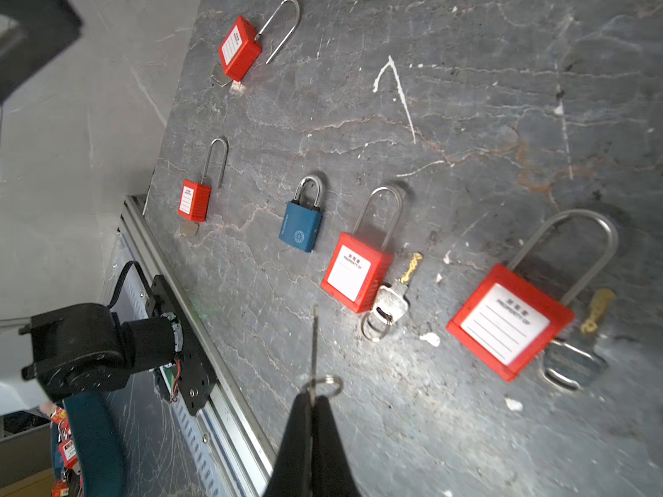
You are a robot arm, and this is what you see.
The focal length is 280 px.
Prompt: Which is closer to where the photo was taken from, the point at (269, 276) or the point at (98, 432)?
Response: The point at (269, 276) is the nearer one.

Prompt: distance from camera to the point at (397, 449)? Roughly is fine.
Response: Its depth is about 20 cm.

Prompt: what is distance of the point at (364, 184) to the camera
Roughly is fine.
Response: Estimated at 23 cm.

